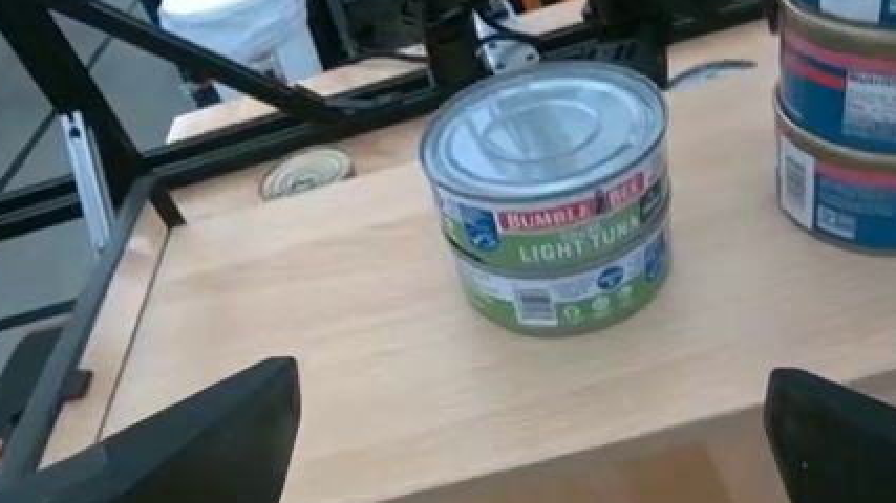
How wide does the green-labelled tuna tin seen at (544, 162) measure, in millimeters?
roughly 75 mm
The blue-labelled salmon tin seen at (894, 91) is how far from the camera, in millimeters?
That's 198 mm.
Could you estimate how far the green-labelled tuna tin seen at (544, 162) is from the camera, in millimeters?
Looks like 216 mm.
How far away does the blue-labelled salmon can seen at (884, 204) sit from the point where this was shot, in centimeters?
Approximately 22.4 cm.
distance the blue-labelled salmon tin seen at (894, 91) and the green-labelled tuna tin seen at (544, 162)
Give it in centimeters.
10.4 cm
